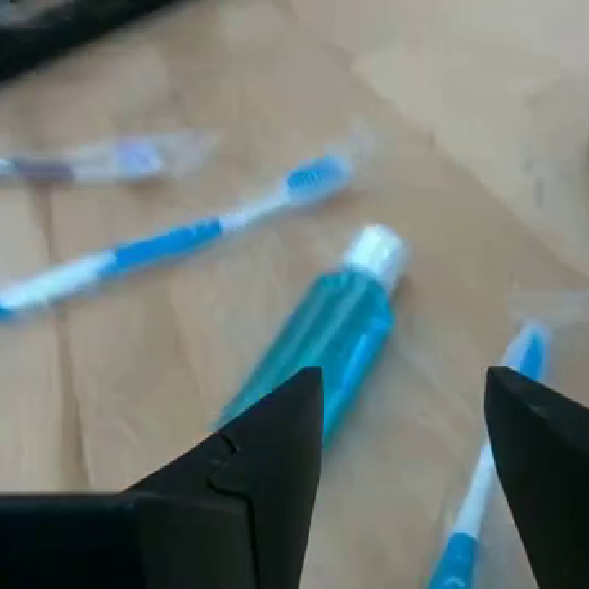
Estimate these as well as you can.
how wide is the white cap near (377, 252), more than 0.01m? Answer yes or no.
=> yes
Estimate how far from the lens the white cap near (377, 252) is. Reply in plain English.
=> The white cap near (377, 252) sits about 0.187m away.
